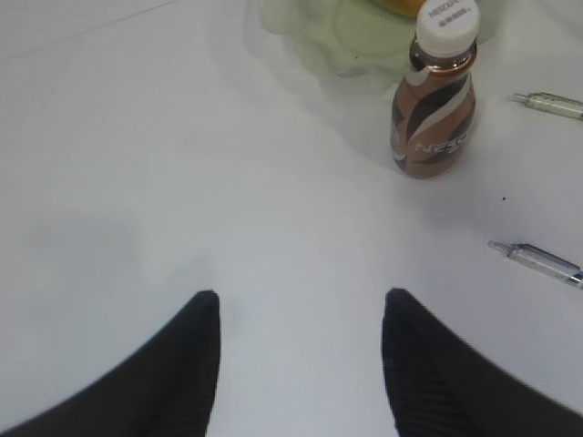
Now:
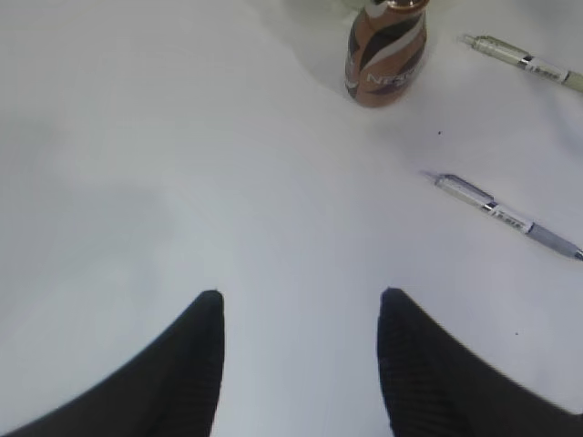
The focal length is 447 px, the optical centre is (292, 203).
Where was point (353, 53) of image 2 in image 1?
[398, 124]
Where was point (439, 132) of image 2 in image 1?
[503, 198]
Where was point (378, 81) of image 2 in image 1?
[428, 150]
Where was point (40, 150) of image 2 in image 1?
[91, 249]
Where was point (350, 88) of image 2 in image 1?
[398, 161]
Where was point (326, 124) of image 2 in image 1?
[376, 199]
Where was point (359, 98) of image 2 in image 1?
[409, 170]
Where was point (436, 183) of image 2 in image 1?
[509, 255]
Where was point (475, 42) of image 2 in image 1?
[529, 99]
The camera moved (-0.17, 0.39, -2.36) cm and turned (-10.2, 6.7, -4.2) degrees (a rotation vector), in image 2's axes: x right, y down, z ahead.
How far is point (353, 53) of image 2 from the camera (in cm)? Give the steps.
Match in image 1: (398, 124)
Lens distortion: small
Corrected for the turn = (398, 124) rotated by (10.2, -6.7, 4.2) degrees = (356, 48)
Parallax in y = 48 - 53 = -5 px, too small to triangulate
Depth: about 33.5 cm
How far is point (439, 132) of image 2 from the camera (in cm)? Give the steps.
Match in image 1: (503, 198)
Lens distortion: small
Corrected for the turn = (503, 198) rotated by (10.2, -6.7, 4.2) degrees = (447, 133)
Parallax in x = 447 - 439 = 8 px, too small to triangulate
Depth: about 39.5 cm
